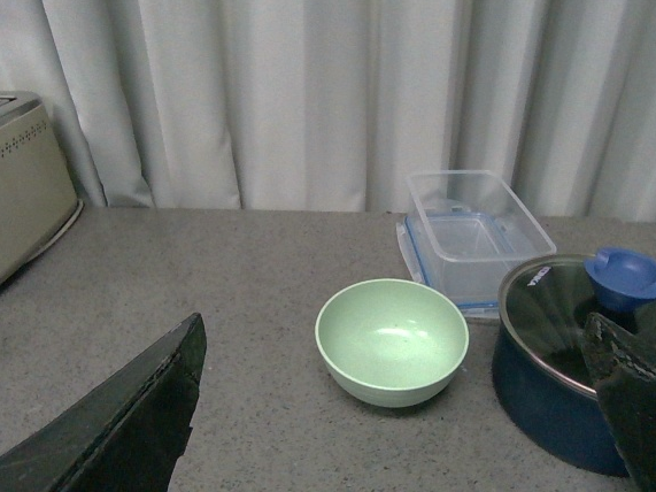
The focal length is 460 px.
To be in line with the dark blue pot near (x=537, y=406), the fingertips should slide 13.8 centimetres to the right.
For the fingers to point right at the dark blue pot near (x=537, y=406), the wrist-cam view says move down.
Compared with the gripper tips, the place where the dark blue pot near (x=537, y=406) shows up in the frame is lower.
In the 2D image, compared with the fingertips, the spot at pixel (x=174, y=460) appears lower.
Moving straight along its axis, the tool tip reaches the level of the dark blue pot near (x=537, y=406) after 15.8 centimetres.
